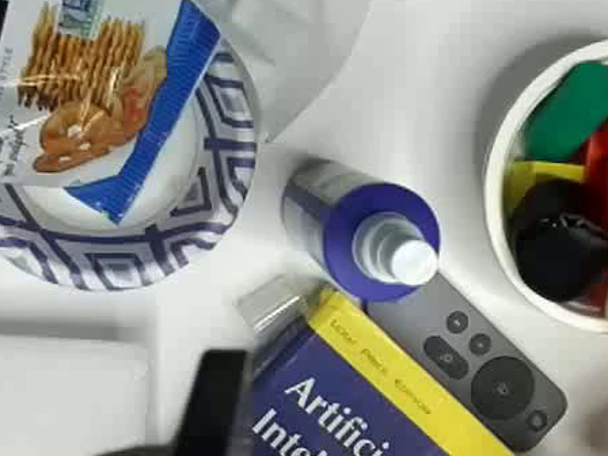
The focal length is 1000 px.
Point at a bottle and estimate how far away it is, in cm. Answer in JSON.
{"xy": [357, 220], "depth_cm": 41.0}
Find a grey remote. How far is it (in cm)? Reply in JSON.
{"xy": [430, 322], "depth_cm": 56.8}
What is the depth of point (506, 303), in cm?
57.9
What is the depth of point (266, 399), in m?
0.520
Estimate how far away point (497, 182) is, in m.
0.507
